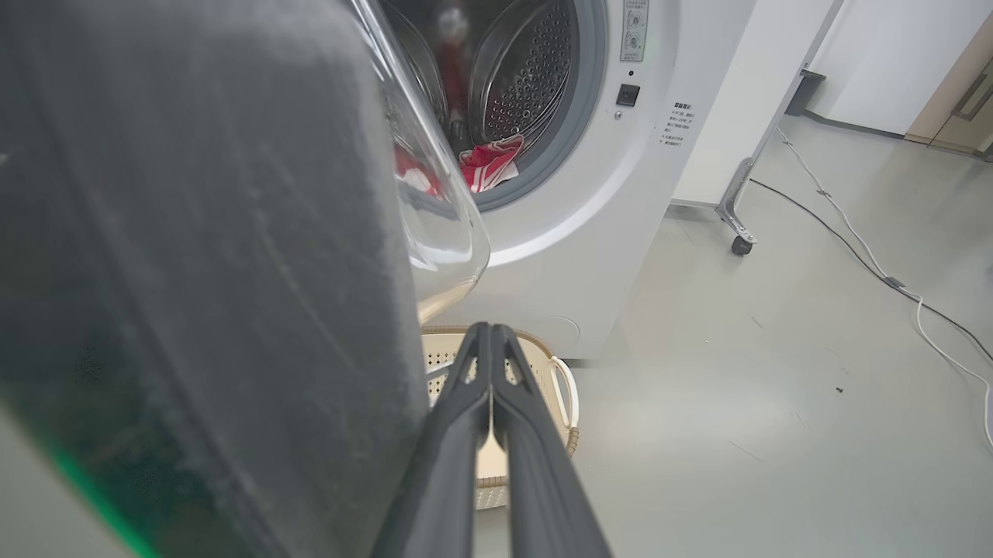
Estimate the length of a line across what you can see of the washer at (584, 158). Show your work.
Actual span ≈ 18.1 cm
Edges: (536, 138), (671, 195)
Span in the image = sqrt((671 - 536)^2 + (195 - 138)^2) = 147 px
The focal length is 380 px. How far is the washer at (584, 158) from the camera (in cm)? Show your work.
Distance = focal length * actual span / span in the image = 380 * 18.1 / 147 = 46.8 cm
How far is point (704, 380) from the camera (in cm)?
73.0
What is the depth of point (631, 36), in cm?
36.7
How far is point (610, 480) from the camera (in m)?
0.56
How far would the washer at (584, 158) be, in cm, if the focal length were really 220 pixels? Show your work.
Distance = focal length * actual span / span in the image = 220 * 18.1 / 147 = 27.1 cm
